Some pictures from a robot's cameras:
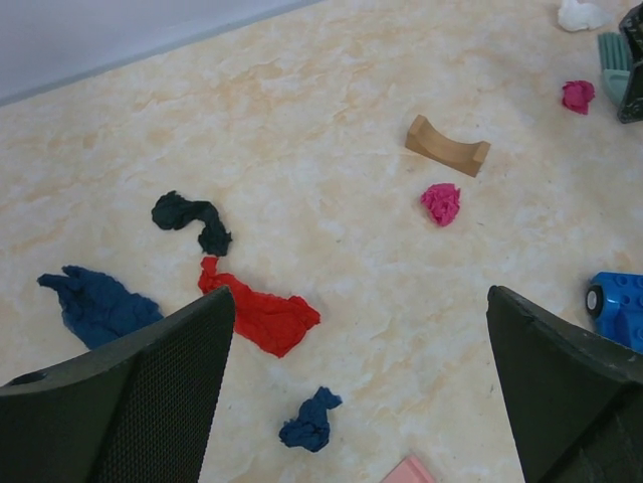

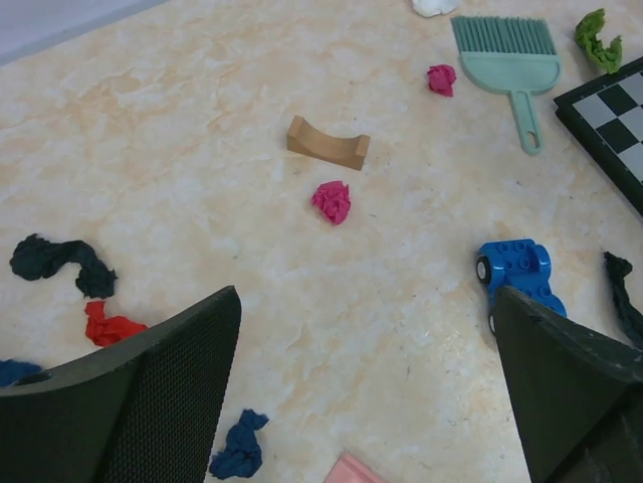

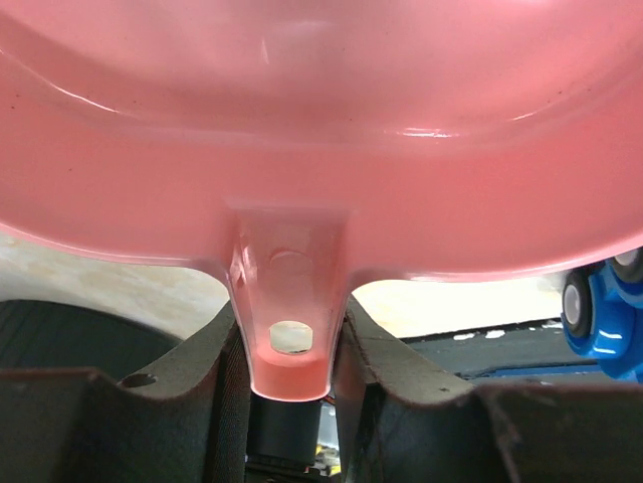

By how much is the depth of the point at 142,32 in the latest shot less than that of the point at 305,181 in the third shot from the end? 13.2 inches.
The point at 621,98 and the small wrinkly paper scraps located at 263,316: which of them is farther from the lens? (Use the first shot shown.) The point at 621,98.
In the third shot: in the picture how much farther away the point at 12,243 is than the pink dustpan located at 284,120 About 4.2 inches.
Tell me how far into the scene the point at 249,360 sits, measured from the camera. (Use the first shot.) About 14.2 inches.
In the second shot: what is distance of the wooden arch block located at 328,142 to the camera About 16.8 inches.
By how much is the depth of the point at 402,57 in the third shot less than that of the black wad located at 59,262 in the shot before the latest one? 11.4 inches.
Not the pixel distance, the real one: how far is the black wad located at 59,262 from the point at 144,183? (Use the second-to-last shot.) About 3.8 inches.
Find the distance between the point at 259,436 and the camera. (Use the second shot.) About 13.2 inches.
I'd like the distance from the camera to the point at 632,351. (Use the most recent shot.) About 6.0 inches.
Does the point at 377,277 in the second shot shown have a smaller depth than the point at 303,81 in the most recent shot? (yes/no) No.
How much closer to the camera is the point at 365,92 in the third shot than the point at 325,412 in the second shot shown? 9.6 inches.
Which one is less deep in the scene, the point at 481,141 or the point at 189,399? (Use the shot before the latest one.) The point at 189,399.
